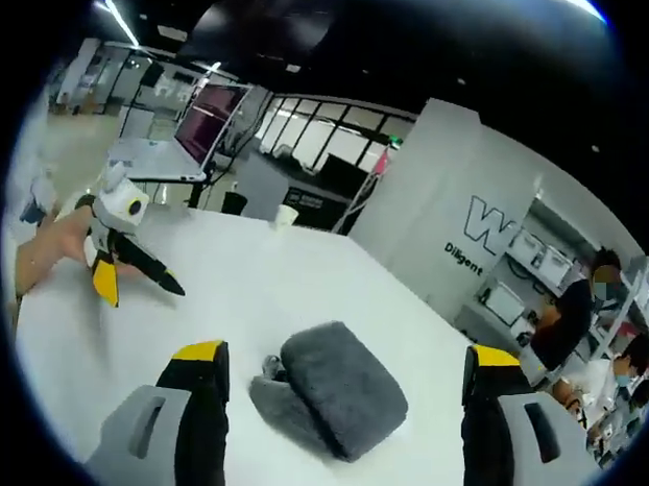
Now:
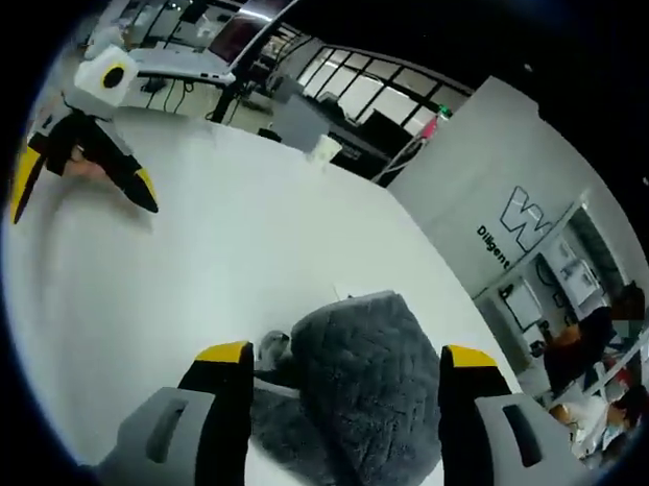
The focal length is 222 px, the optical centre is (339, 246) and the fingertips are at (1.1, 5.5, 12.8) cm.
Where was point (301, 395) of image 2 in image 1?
[291, 386]
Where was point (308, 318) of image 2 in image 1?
[288, 341]
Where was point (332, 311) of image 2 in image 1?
[302, 335]
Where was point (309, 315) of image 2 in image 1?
[288, 339]
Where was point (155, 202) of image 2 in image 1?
[183, 289]
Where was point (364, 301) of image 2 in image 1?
[320, 328]
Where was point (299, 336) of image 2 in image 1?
[285, 353]
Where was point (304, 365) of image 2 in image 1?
[290, 369]
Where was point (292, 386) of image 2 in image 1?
[284, 381]
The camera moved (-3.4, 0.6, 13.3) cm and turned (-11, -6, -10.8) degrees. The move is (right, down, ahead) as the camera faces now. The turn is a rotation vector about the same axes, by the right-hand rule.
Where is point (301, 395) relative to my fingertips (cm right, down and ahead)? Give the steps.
Same point in image 1: (291, 386)
Lens distortion: too large to triangulate
Depth by eye: about 13.3 cm
Right of the camera: about -2.8 cm
Down from the camera: about 10.9 cm
Offset = (right, down, depth) - fingertips = (-2.8, 10.9, 13.3) - (1.1, 5.5, 12.8) = (-3.9, 5.4, 0.5) cm
Between the fingers? no
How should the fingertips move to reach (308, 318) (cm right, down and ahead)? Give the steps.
Same point in image 1: (288, 341)
Lens distortion: too large to triangulate
Depth by eye: about 16.0 cm
Right of the camera: about -2.3 cm
Down from the camera: about 5.4 cm
Offset = (right, down, depth) - fingertips = (-2.3, 5.4, 16.0) - (1.1, 5.5, 12.8) = (-3.4, -0.1, 3.2) cm
Between the fingers? no
